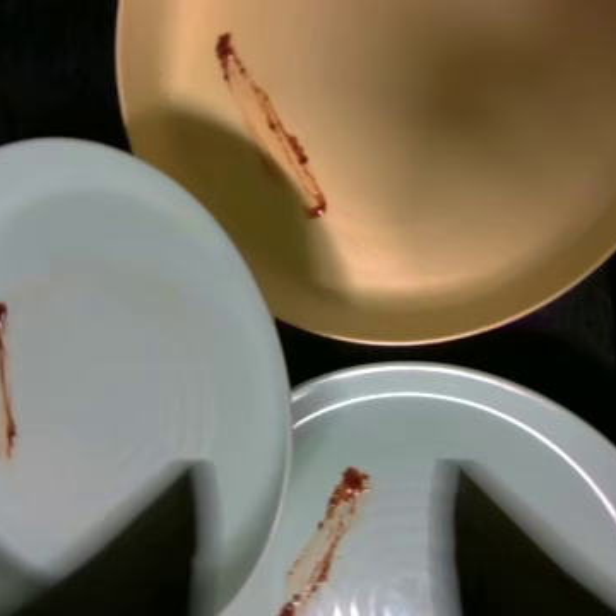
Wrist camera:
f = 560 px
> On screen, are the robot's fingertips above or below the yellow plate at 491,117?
The robot's fingertips appear below the yellow plate at 491,117 in the photo.
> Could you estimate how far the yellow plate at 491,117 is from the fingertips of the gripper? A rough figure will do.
0.15 m, roughly.
